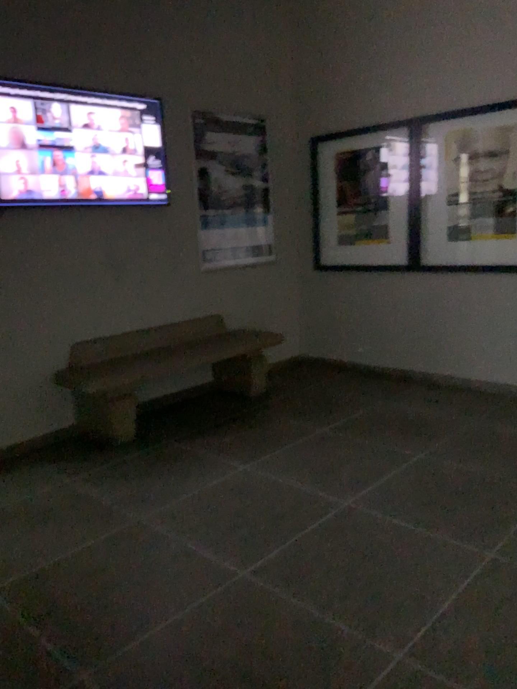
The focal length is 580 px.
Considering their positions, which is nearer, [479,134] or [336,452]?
[336,452]

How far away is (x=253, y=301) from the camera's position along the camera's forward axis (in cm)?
498

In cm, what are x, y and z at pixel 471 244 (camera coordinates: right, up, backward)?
(154, 66, -416)

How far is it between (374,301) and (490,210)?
3.86 feet

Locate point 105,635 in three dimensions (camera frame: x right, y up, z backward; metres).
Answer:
(-0.50, -0.99, -1.92)

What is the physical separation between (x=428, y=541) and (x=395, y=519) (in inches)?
8.0

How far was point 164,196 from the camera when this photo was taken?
422 cm

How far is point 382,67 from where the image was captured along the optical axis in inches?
172

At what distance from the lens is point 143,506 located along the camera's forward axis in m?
2.80

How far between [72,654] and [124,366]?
6.83 ft

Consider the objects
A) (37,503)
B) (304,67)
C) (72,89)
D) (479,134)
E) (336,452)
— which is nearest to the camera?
(37,503)

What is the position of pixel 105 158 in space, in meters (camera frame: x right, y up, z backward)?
(-1.00, 1.17, -3.80)

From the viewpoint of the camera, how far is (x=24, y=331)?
3.55 m

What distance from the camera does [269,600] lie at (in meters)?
2.06

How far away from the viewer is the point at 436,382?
14.8 feet

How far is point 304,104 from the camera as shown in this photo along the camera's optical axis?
15.8ft

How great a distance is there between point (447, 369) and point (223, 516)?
2490mm

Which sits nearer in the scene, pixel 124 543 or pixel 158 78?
pixel 124 543

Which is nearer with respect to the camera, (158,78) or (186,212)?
(158,78)

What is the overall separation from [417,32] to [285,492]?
11.2ft

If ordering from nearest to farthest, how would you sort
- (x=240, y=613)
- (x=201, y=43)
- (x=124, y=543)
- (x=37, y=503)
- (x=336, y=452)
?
(x=240, y=613) → (x=124, y=543) → (x=37, y=503) → (x=336, y=452) → (x=201, y=43)

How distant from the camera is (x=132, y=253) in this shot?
410 centimetres

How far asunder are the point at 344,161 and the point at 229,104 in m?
1.04
